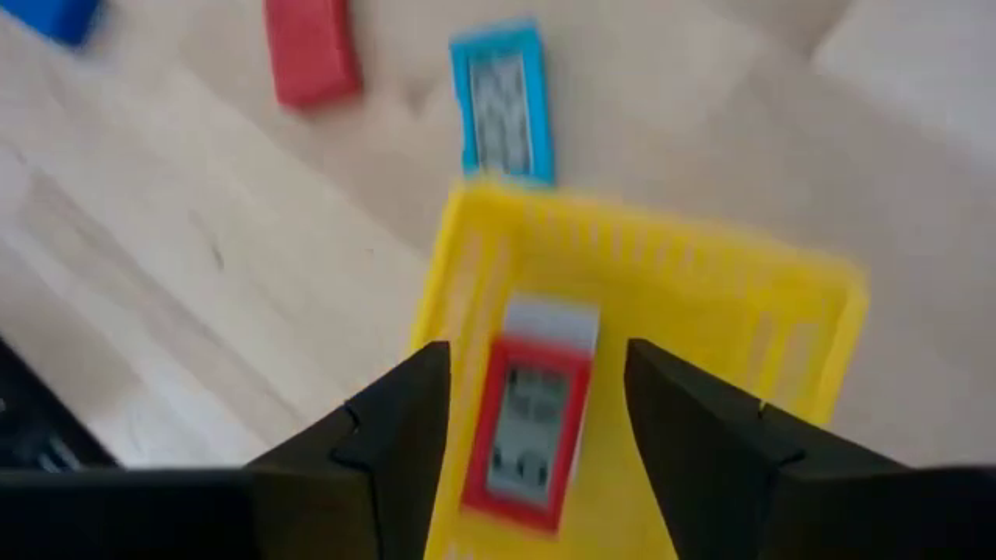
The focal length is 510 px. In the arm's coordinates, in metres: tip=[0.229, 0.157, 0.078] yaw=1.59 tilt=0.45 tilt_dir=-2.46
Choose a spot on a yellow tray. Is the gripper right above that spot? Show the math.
Yellow tray: at (659, 277)
Going straight down, the gripper lands at: (585, 327)
Offset right in the picture ~ 0.025 m
Offset up in the picture ~ 0.019 m
Picture right, in the arm's axes = (cos(yaw), sin(yaw)) = (cos(1.59), sin(1.59)) = (-0.019, 1.000)
Picture up, in the arm's axes = (-sin(yaw), cos(yaw)) = (-1.000, -0.019)
Move = offset right * picture right + offset up * picture up = 0.025 * (-0.019, 1.000) + 0.019 * (-1.000, -0.019) = (-0.019, 0.025) m
Target = tip + move = (0.229, 0.157) + (-0.019, 0.025) = (0.210, 0.182) m
Distance to move = sqrt((-0.019)**2 + 0.025**2) = 0.031 m
Lined up (within 0.02 m)? 0.031 >= 0.02, so no
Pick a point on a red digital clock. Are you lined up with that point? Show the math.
Red digital clock: at (537, 375)
Going straight down, the gripper lands at: (585, 327)
Offset right in the picture ~ -0.014 m
Offset up in the picture ~ -0.015 m
Picture right, in the arm's axes = (cos(yaw), sin(yaw)) = (cos(1.59), sin(1.59)) = (-0.019, 1.000)
Picture up, in the arm's axes = (-sin(yaw), cos(yaw)) = (-1.000, -0.019)
Move = offset right * picture right + offset up * picture up = -0.014 * (-0.019, 1.000) + (-0.015) * (-1.000, -0.019) = (0.015, -0.014) m
Target = tip + move = (0.229, 0.157) + (0.015, -0.014) = (0.244, 0.143) m
Distance to move = sqrt(0.015**2 + (-0.014)**2) = 0.021 m
Lined up (within 0.02 m)? 0.021 >= 0.02, so no
